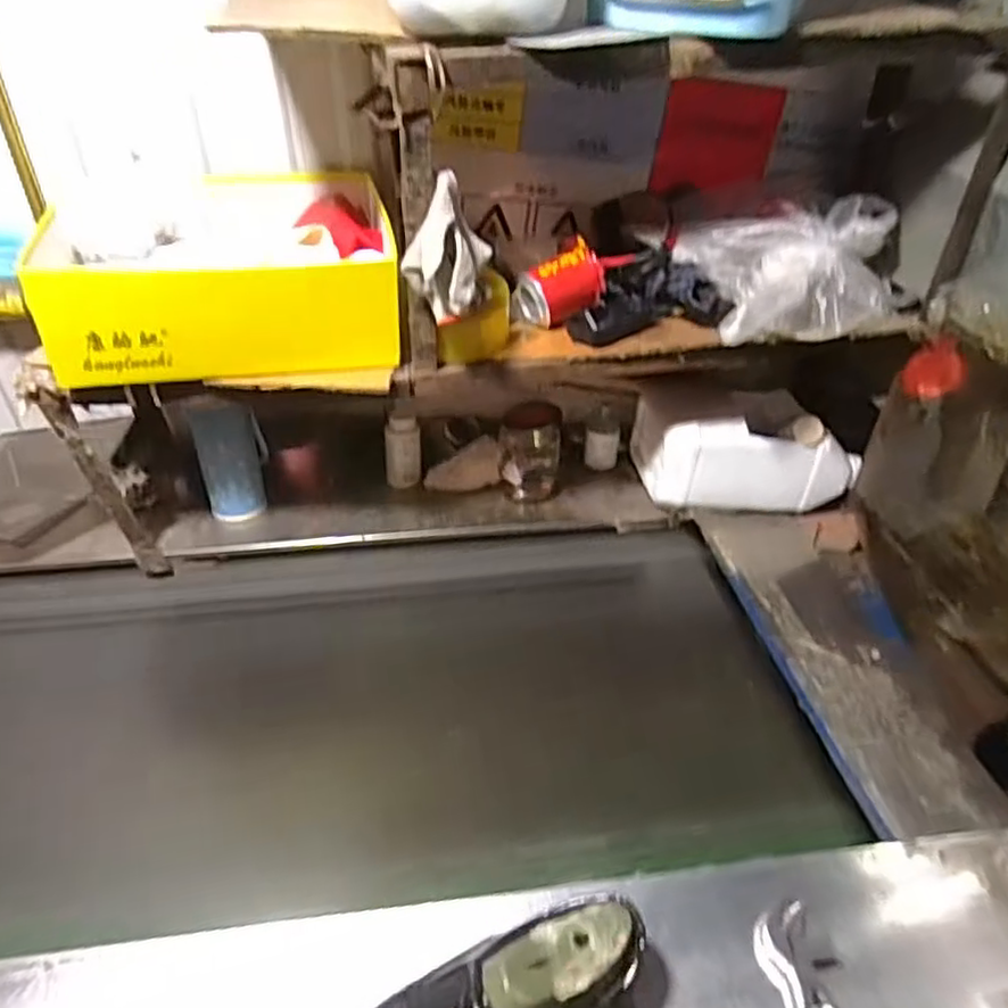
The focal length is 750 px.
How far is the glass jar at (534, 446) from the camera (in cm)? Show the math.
Edge pixels: (530, 401), (530, 503)
Physical size ~ 14.0 cm
Size in the image = 503 - 401 = 102 px
Depth = focal length * physical size / size in the image = 750 * 14.0 / 102 = 102.9 cm
